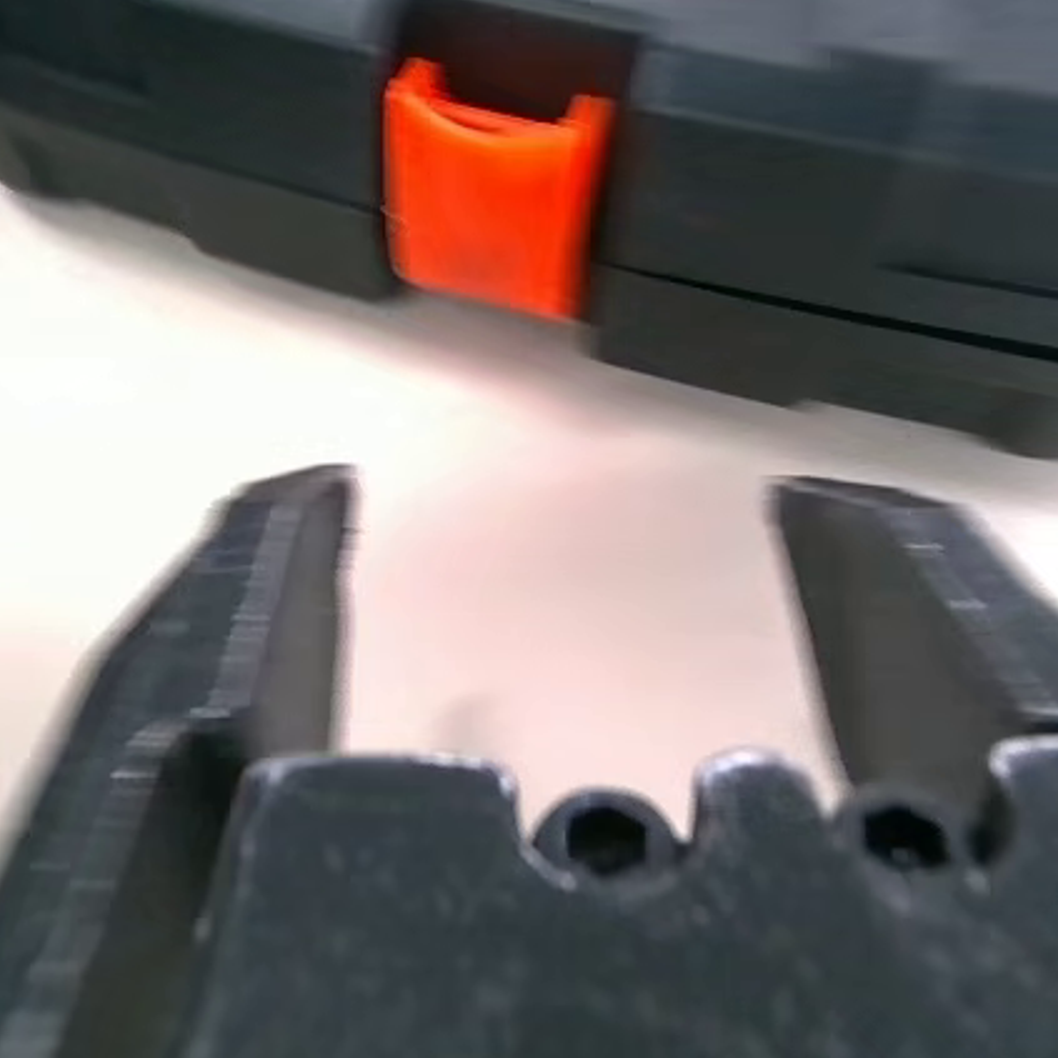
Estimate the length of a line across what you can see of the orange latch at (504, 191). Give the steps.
Real span ≈ 3.1 cm
Edge pixels: (386, 173), (591, 205)
Apparent span = √((591 − 386)² + (205 − 173)²) = 207 px
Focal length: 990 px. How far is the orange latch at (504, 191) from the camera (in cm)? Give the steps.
Distance from the camera = focal length × real span ÷ apparent span = 990 × 3.1 ÷ 207 = 14.8 cm
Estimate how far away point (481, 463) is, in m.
0.17
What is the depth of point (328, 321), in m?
0.18
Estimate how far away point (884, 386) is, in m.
0.15
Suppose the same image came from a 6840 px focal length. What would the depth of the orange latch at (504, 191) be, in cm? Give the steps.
Distance from the camera = focal length × real span ÷ apparent span = 6840 × 3.1 ÷ 207 = 102.4 cm
